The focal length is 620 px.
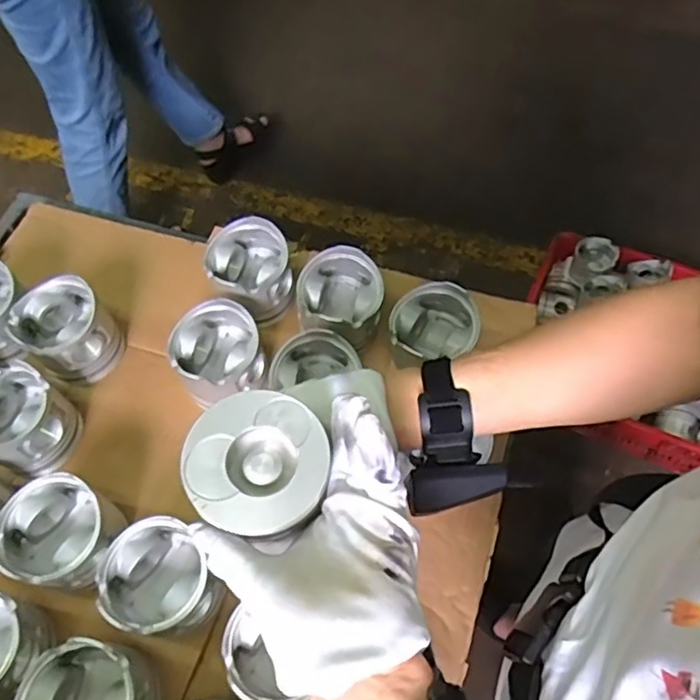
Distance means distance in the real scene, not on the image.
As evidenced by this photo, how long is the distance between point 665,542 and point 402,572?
14.5cm

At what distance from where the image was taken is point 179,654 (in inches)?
22.06

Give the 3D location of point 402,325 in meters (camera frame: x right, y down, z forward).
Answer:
(0.056, -0.026, 0.658)

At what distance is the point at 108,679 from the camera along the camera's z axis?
20.56 inches

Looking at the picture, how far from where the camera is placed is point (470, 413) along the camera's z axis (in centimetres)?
42.5

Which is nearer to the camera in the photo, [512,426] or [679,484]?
[679,484]

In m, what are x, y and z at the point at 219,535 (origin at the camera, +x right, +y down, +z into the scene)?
(-0.078, 0.110, 0.368)

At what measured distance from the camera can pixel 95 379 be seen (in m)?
0.707

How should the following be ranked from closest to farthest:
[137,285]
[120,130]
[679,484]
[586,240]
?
[679,484] → [137,285] → [120,130] → [586,240]

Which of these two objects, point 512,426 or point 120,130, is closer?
point 512,426

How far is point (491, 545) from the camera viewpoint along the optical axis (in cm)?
61.3

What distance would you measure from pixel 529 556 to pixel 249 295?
2.494ft

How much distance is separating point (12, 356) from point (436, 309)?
1.600 feet

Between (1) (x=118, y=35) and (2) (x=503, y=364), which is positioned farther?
(1) (x=118, y=35)

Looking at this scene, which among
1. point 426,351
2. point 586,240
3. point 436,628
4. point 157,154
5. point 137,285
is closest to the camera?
point 436,628

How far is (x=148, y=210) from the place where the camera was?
5.480 feet

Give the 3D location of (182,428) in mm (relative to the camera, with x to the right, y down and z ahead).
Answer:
(-181, 84, 667)

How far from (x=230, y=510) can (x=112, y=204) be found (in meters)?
1.132

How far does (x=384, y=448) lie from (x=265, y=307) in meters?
0.369

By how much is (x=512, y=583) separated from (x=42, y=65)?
125.3 cm

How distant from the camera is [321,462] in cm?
39.0

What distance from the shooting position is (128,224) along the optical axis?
0.838m

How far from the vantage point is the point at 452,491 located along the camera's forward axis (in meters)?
0.435
